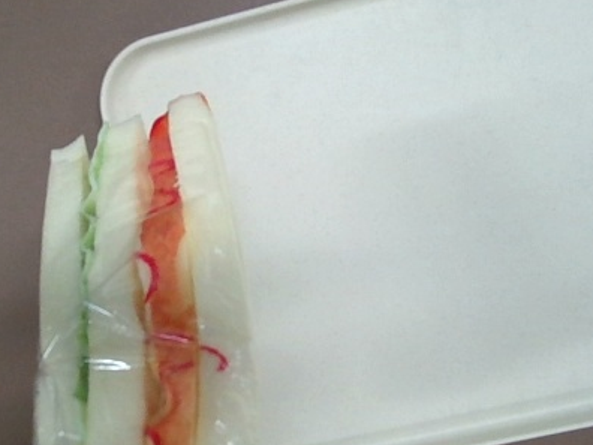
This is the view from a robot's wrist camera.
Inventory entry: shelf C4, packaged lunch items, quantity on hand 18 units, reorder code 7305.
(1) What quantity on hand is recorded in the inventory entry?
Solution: The recorded quantity on hand is 18 units.
(2) Is the separation between the tray at (472, 207) and the camera under 70 cm?
Solution: yes
(3) Which is further into the scene, the surface at (59, 277) or the surface at (497, 113)?
Solution: the surface at (497, 113)
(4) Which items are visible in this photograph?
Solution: A wrapped sandwich and a pale tray are visible on a brownish surface.
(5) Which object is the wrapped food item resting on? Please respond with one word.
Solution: Tray
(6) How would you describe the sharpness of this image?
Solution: Somewhat soft and grainy
(7) Where along the depth axis is the sandwich at (146, 372), counting from the camera? Give it in cm. Roughly is fine.
Solution: 11 cm
